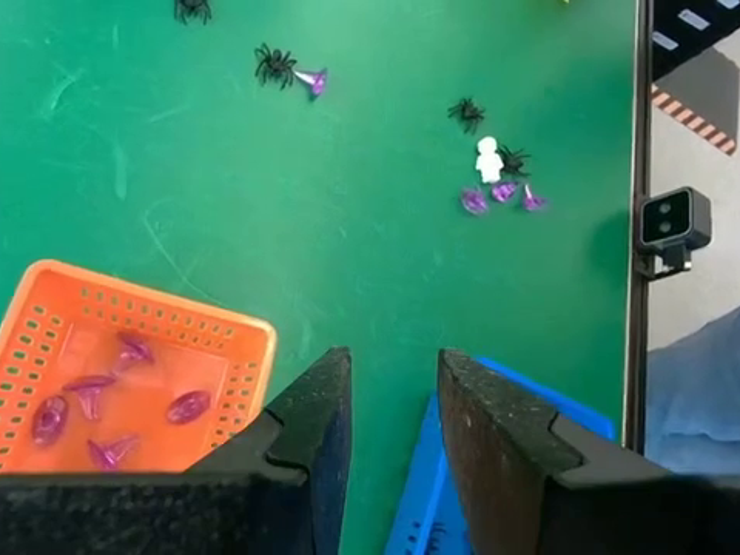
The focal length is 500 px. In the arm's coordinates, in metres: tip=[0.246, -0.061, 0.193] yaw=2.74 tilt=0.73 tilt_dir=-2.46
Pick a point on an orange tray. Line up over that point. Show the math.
Orange tray: at (23, 417)
Going straight down, the gripper lands at: (239, 404)
Offset right in the picture ≈ -0.102 m
Offset up in the picture ≈ -0.008 m
Picture right, in the arm's axes = (cos(yaw), sin(yaw)) = (cos(2.74), sin(2.74)) = (-0.920, 0.391)
Picture up, in the arm's axes = (-sin(yaw), cos(yaw)) = (-0.391, -0.920)
Move = offset right × picture right + offset up × picture up = -0.102 × (-0.920, 0.391) + (-0.008) × (-0.391, -0.920) = (0.097, -0.033) m
Target = tip + move = (0.246, -0.061) + (0.097, -0.033) = (0.343, -0.094) m
Length of the move = √(0.097² + (-0.033)²) = 0.102 m
Lined up already (within 0.02 m)? 0.102 ≥ 0.02, so no
